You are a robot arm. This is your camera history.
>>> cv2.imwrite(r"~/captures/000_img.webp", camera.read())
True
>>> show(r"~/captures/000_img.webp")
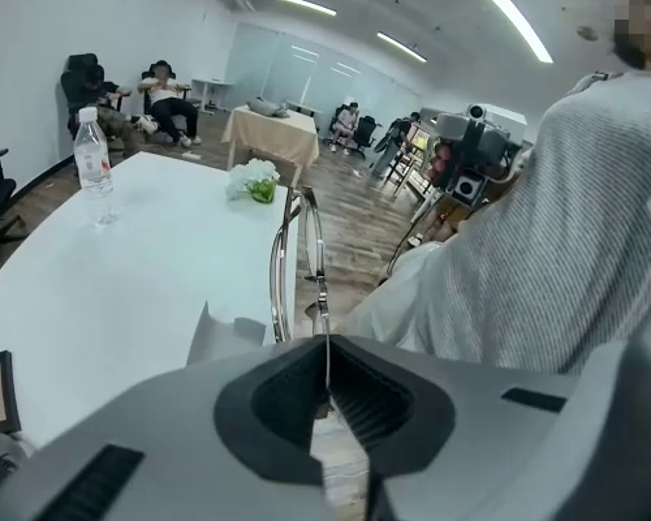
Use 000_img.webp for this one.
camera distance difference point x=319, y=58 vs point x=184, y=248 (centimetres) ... 277
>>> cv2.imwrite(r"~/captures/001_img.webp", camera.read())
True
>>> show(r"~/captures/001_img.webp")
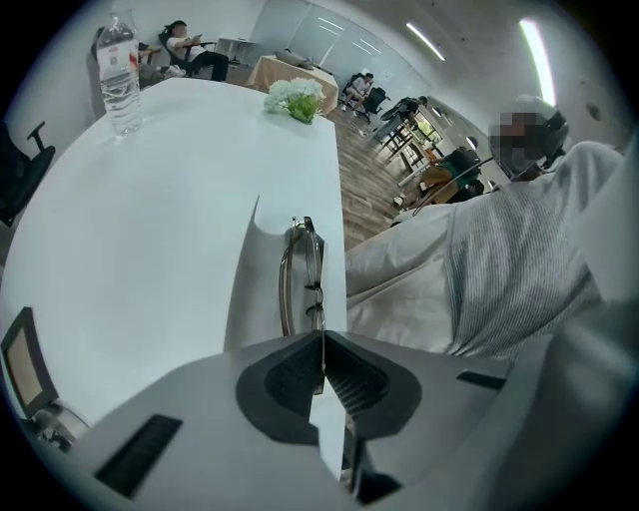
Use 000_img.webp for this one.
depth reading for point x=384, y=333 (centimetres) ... 42
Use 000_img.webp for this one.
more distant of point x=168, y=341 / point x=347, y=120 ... point x=347, y=120
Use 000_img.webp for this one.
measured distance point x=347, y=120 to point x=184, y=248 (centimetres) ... 497
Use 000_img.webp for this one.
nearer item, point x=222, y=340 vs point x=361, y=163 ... point x=222, y=340
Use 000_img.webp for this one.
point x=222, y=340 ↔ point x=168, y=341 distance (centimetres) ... 8
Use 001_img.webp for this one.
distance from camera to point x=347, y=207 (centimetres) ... 147
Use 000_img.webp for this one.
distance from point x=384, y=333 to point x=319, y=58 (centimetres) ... 543
